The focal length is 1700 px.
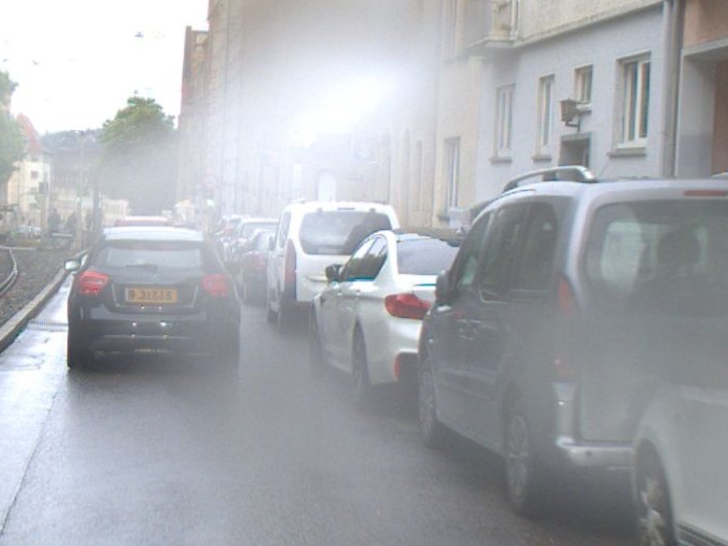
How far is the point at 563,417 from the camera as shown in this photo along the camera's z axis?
8.89 m

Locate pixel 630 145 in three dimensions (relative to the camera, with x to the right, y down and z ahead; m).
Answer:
(3.72, -1.72, 24.43)

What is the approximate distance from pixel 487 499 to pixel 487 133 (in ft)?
79.1

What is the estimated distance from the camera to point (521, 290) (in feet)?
29.9

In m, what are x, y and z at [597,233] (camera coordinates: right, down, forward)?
(1.19, -0.20, 8.96)

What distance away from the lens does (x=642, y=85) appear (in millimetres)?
24049

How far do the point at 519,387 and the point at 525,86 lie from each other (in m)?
21.2

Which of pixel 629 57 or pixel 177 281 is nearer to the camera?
pixel 177 281

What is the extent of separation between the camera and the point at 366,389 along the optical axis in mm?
13631

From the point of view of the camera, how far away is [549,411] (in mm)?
8941

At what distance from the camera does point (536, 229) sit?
967 centimetres

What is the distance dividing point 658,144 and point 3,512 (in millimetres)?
15501

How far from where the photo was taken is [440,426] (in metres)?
12.5

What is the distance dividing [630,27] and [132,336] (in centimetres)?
1077

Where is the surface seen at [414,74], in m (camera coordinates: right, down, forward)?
(1.22, -4.63, 41.71)

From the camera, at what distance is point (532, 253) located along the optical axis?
30.2 feet

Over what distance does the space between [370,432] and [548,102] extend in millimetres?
16778

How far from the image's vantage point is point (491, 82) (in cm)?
3309

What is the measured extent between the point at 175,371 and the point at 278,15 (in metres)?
60.4
